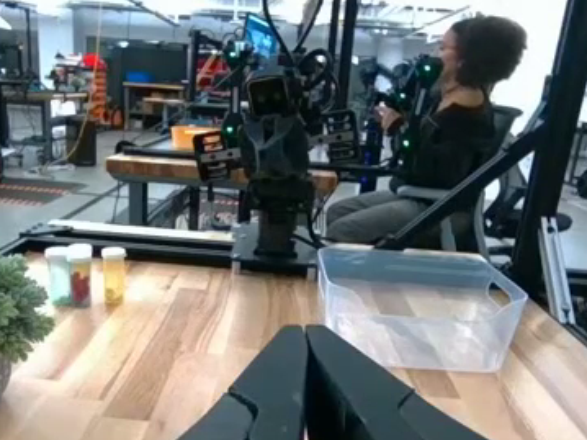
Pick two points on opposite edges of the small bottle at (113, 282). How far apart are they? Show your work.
Physical span: about 6.4 cm
Opposite edges: (113, 247), (113, 303)
Span in the image = 303 - 247 = 56 px
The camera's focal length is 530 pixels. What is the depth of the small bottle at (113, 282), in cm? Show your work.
Depth = focal length * physical span / span in the image = 530 * 6.4 / 56 = 60.6 cm
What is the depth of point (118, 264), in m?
0.61
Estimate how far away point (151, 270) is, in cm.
72.5
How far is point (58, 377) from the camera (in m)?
0.46
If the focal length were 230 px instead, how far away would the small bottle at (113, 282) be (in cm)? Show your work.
Depth = focal length * physical span / span in the image = 230 * 6.4 / 56 = 26.3 cm
